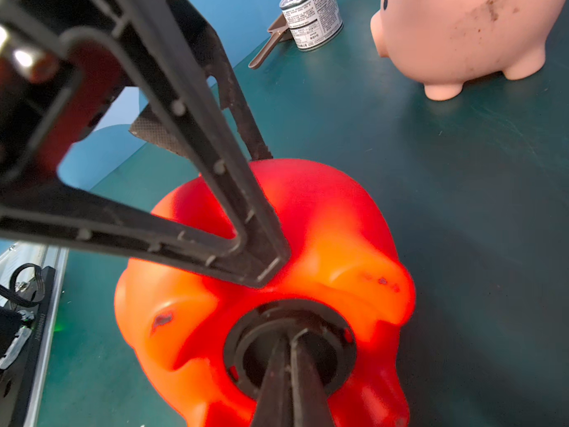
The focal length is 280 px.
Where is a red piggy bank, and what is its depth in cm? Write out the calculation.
Pixel: (329, 231)
Endpoints: (157, 391), (399, 261)
Size in the image = √((399 - 157)² + (391 - 261)²) = 275 px
Physical size ≈ 9.4 cm
Distance from the camera = focal length · physical size / size in the image = 280 · 9.4 / 275 = 9.6 cm
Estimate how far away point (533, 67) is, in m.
0.200
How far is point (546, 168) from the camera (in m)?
0.159
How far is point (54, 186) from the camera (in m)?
0.065
